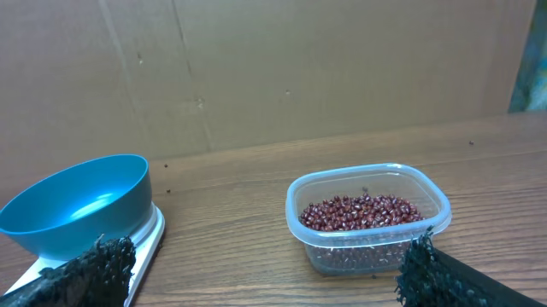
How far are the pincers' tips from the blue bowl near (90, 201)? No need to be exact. Approx. 42 centimeters.
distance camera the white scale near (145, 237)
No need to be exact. Approx. 36 centimeters.
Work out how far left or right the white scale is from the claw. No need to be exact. 16 centimeters to the left.
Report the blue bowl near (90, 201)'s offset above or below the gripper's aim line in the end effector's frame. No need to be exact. 17 centimeters down.
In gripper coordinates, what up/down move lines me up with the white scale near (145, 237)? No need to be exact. 18 centimeters down.
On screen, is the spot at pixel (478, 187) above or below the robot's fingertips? Above.
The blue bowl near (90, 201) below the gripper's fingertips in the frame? No.
